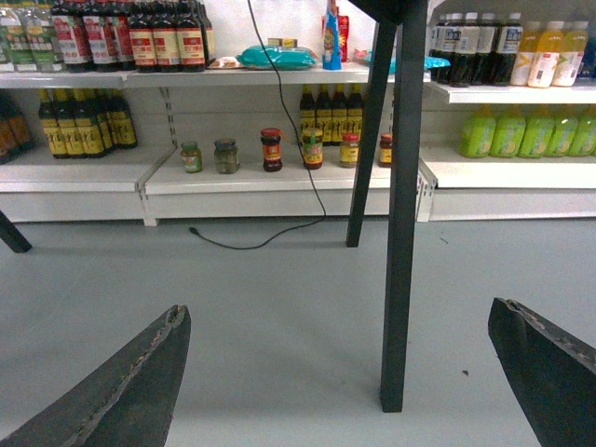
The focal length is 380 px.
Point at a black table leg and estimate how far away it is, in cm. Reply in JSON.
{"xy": [411, 33], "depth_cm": 52.2}
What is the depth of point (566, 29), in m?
1.163
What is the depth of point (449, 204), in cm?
127.0
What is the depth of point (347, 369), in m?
0.776
